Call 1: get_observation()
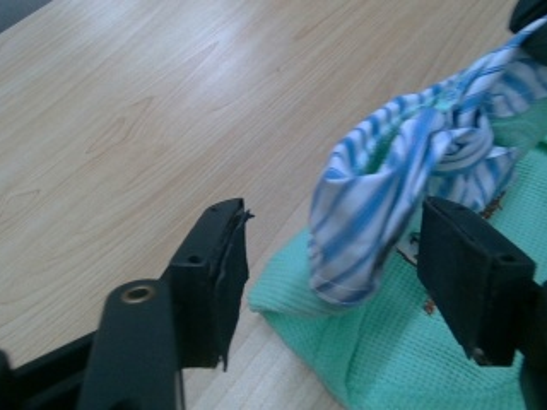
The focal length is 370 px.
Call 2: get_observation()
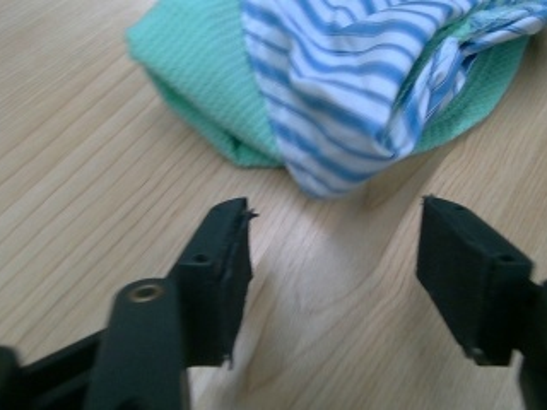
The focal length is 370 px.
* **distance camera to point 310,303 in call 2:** 12.0 centimetres
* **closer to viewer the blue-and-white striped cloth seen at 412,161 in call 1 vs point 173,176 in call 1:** The blue-and-white striped cloth seen at 412,161 in call 1
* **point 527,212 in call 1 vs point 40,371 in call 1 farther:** Point 527,212 in call 1
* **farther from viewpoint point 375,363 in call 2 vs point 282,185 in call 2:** Point 282,185 in call 2
